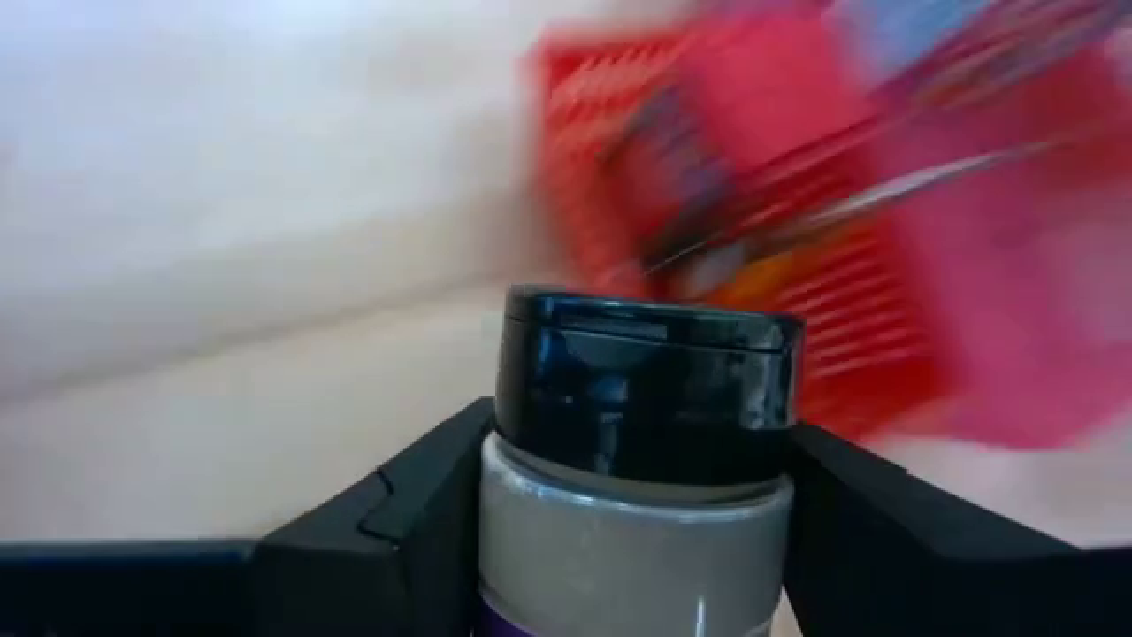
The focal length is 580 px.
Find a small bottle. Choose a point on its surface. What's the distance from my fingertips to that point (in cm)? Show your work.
Where the fingertips would meet: at (623, 424), depth ≈ 11.0 cm
Small bottle: at (639, 489), depth ≈ 7.3 cm
Forward = object depth - fingertip depth = 7.3 - 11.0 = -3.7 cm
Right of the fingertips ≈ -0.1 cm
Down from the fingertips ≈ 0.2 cm
Total distance = √(forward² + right² + down²) = √((-3.7)² + (-0.1)² + 0.2²) = 3.7 cm
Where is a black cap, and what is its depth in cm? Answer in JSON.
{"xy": [646, 386], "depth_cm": 7.2}
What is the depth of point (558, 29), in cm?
23.7
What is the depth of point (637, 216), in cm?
19.7
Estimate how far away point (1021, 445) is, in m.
0.19
